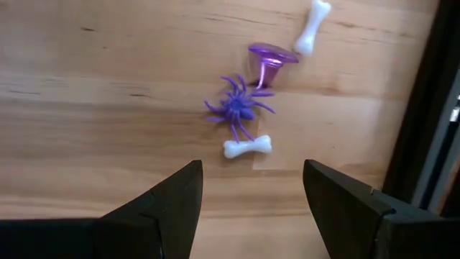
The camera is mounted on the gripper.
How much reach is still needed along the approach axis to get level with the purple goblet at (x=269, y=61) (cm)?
1.9 centimetres from the fingertips.
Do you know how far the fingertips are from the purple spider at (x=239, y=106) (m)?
The gap is 0.031 metres.
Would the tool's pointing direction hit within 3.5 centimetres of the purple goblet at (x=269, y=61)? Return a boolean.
false
